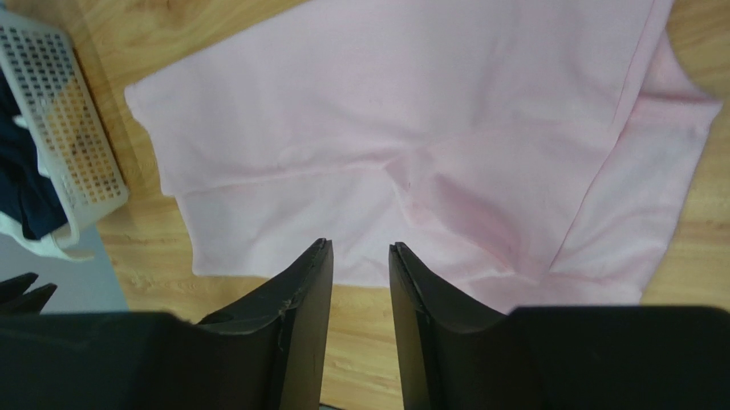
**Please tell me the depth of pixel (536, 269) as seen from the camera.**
305 millimetres

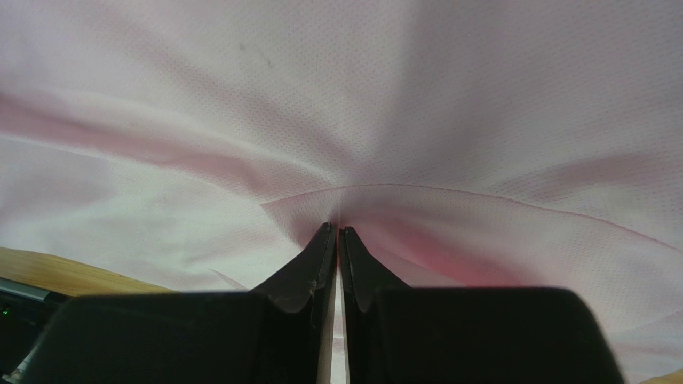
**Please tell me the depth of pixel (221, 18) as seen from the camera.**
113 millimetres

